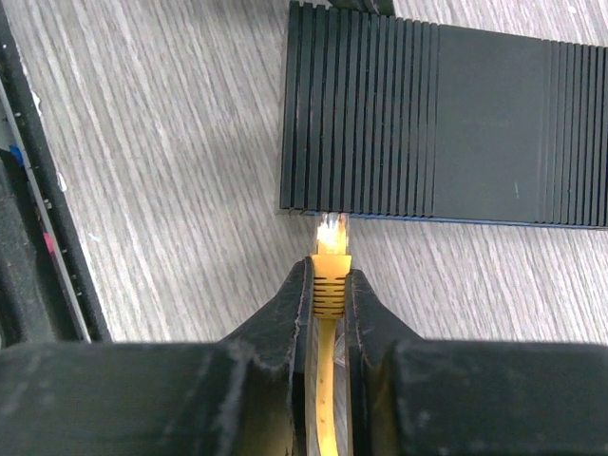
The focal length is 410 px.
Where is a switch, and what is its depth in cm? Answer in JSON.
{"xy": [471, 139], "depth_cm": 13.6}
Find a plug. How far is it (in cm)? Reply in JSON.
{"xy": [331, 245], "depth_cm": 13.3}
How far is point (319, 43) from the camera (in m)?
0.129
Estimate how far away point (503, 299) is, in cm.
16.7
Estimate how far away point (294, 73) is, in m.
0.128
